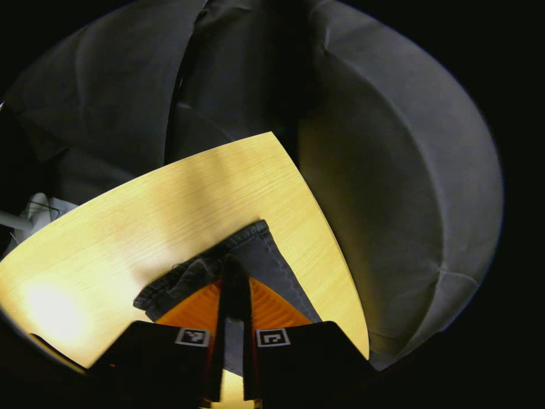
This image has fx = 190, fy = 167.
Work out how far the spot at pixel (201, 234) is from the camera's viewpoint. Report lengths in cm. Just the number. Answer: 18.9
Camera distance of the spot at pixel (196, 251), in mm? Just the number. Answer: 180
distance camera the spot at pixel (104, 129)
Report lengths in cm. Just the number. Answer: 30.7
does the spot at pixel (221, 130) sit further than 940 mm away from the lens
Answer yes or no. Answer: no
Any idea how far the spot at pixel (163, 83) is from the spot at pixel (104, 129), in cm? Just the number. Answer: 26.1
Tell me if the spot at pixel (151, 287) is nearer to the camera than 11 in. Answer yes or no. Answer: yes
